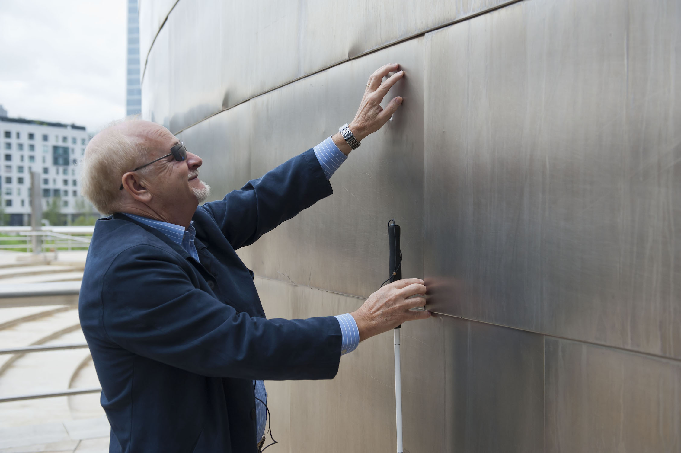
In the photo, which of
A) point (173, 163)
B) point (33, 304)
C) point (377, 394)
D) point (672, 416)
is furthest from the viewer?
point (33, 304)

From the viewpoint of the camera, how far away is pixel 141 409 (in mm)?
1713

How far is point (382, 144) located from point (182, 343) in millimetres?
1158

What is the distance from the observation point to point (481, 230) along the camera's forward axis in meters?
1.75

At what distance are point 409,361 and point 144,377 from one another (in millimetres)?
1014

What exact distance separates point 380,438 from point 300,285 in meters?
0.97

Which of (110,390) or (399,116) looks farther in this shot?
(399,116)

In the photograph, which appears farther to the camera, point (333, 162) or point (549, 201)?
point (333, 162)

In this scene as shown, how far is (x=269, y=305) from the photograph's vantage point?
3.35 meters

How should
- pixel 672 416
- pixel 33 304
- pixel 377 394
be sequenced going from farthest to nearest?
pixel 33 304, pixel 377 394, pixel 672 416

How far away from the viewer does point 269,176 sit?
7.97 ft

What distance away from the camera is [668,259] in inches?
50.6

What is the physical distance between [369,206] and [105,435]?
12.1 ft

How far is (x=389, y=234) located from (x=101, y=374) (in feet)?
3.74

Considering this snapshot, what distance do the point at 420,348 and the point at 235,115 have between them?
2.32 metres

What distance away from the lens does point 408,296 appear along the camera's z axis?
6.13ft

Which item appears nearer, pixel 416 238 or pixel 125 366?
pixel 125 366

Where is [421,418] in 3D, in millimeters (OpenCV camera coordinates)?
(322, 761, 2047)

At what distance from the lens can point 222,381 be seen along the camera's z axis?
1879 mm

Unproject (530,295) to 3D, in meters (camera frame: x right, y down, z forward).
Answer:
(0.59, 0.21, 1.60)

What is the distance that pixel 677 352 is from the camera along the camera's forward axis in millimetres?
1274

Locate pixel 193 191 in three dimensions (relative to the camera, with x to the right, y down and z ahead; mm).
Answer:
(-573, -138, 2016)

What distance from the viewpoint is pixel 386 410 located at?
2.26 meters
